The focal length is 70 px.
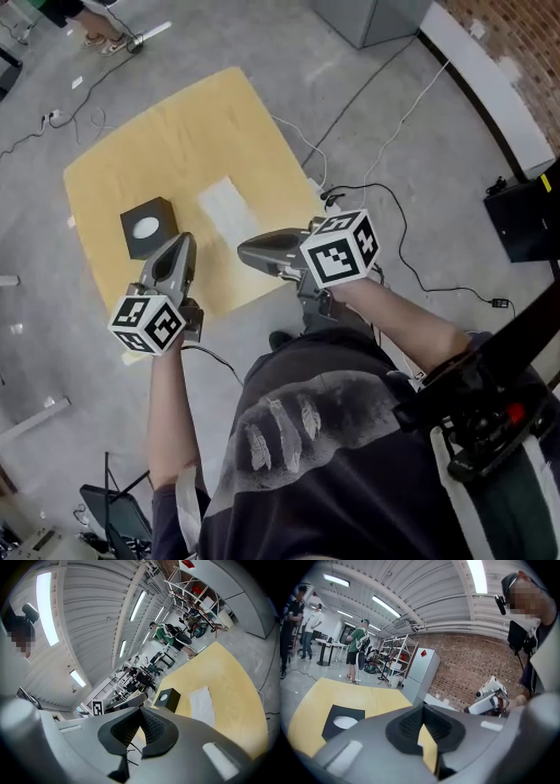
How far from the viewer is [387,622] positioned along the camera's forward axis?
3.065 m

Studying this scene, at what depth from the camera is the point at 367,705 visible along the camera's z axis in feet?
0.850

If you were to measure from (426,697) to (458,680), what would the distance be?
106.2 cm

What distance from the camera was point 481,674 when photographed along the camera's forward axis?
1230 millimetres

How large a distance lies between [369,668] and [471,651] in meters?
3.852

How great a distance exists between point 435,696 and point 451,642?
1736 millimetres

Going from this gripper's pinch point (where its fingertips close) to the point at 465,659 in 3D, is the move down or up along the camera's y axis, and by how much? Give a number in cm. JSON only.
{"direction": "up", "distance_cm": 35.7}

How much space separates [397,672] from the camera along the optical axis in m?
2.607

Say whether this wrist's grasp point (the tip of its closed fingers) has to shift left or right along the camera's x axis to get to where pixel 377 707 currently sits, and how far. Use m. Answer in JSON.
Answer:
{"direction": "left", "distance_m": 0.240}

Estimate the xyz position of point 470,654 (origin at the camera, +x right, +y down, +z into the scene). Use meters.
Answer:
(1.278, -0.440, 1.452)

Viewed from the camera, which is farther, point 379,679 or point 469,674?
point 379,679

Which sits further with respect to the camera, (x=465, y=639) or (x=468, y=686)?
(x=465, y=639)

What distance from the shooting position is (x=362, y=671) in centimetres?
226.4

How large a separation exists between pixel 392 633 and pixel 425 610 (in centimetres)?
401.0

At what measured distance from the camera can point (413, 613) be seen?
6.301 feet

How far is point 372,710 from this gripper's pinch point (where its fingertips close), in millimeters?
313

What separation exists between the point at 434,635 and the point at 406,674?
1.937m

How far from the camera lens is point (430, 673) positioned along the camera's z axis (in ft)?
5.497

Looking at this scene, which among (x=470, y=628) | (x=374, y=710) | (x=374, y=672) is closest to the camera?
(x=374, y=710)

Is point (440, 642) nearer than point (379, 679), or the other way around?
point (440, 642)

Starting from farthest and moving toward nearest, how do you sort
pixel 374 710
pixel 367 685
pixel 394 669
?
pixel 394 669
pixel 367 685
pixel 374 710

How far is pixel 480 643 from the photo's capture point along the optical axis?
131.9 centimetres

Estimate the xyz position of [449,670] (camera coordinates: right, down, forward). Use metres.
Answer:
(0.780, -0.044, 1.733)

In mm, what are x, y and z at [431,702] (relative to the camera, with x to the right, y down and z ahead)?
(284, 933, 1849)

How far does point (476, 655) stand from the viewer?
4.457 ft

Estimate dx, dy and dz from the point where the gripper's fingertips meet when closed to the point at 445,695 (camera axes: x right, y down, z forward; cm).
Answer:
(62.6, 58.9, 155.7)

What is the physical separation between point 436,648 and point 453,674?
1041 mm
